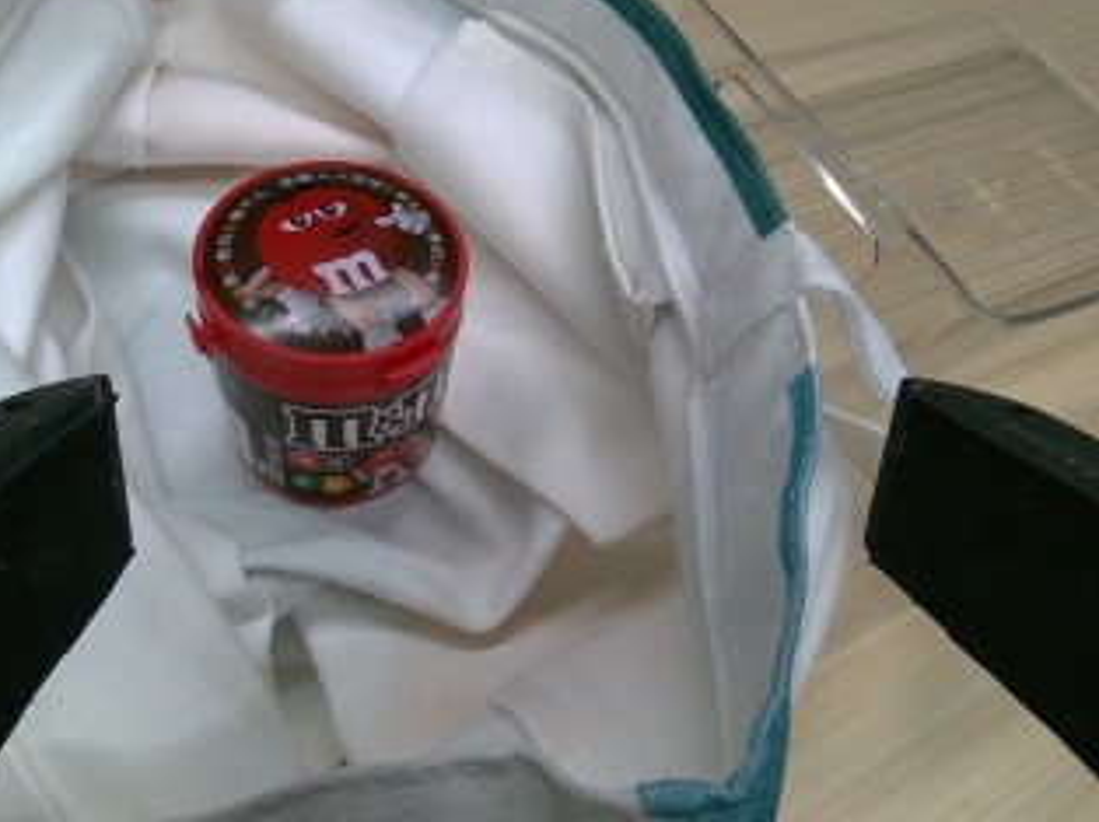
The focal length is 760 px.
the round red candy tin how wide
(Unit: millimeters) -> Approximately 57 millimeters.
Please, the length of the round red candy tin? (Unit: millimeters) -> Around 89 millimeters long.
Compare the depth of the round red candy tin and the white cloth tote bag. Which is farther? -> The more distant is the white cloth tote bag.
